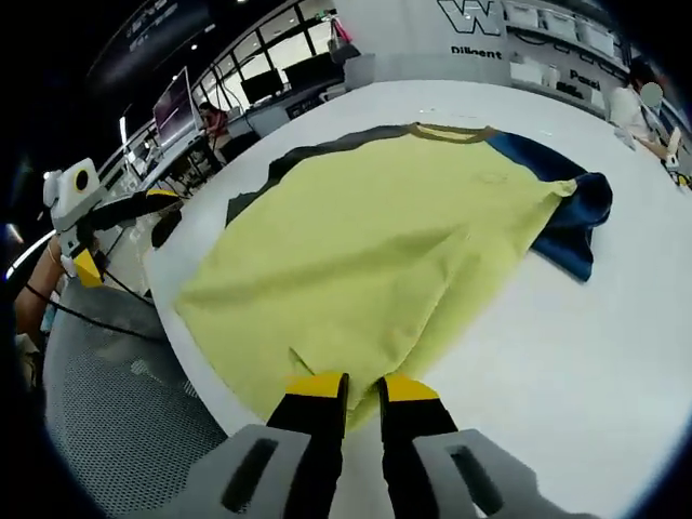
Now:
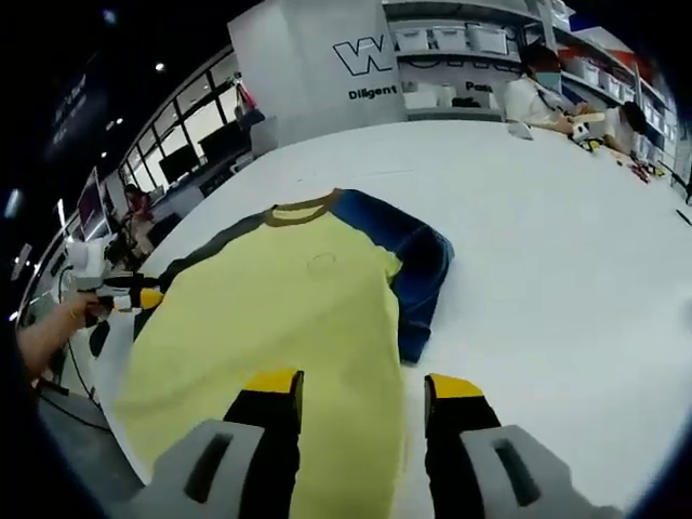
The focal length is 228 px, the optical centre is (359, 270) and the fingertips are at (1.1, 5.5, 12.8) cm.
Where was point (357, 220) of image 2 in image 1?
[517, 156]
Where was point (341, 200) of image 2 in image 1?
[496, 136]
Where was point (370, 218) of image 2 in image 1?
[529, 159]
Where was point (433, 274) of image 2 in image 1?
[600, 210]
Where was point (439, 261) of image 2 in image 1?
[609, 205]
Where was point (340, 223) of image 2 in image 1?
[499, 154]
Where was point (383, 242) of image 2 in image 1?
[546, 179]
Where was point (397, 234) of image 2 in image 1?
[559, 176]
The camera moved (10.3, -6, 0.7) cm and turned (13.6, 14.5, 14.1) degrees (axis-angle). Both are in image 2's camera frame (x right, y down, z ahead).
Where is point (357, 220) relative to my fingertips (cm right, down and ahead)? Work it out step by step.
Match in image 1: (517, 156)
Lens distortion: too large to triangulate
Estimated depth ~ 26.8 cm
Right of the camera ~ -0.3 cm
Down from the camera ~ -6.1 cm
From the fingertips = (right, down, depth) - fingertips = (-0.3, -6.1, 26.8) - (1.1, 5.5, 12.8) = (-1.4, -11.6, 14.0) cm
Is that point where the fingertips would close? no
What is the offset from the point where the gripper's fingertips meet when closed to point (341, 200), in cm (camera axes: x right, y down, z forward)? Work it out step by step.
Match in image 1: (496, 136)
Lens distortion: too large to triangulate
Estimated depth ~ 30.9 cm
Right of the camera ~ -2.6 cm
Down from the camera ~ -9.9 cm
From the fingertips = (right, down, depth) - fingertips = (-2.6, -9.9, 30.9) - (1.1, 5.5, 12.8) = (-3.7, -15.4, 18.1) cm
Is that point where the fingertips would close? no
